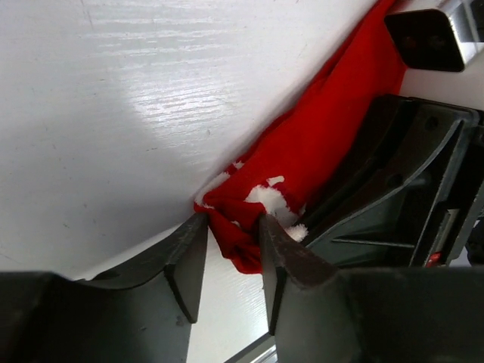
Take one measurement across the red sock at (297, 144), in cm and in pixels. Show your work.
Actual size ≈ 15.3 cm
Endpoints: (219, 246), (386, 29)
Size in the image = √((386 - 219)² + (246 - 29)²) = 274 px
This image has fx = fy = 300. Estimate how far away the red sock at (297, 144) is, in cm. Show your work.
Depth = focal length · actual size / size in the image = 300 · 15.3 / 274 = 16.8 cm
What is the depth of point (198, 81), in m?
0.122
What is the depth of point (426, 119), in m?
0.152
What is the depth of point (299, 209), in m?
0.194
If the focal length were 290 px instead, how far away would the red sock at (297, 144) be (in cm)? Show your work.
Depth = focal length · actual size / size in the image = 290 · 15.3 / 274 = 16.2 cm
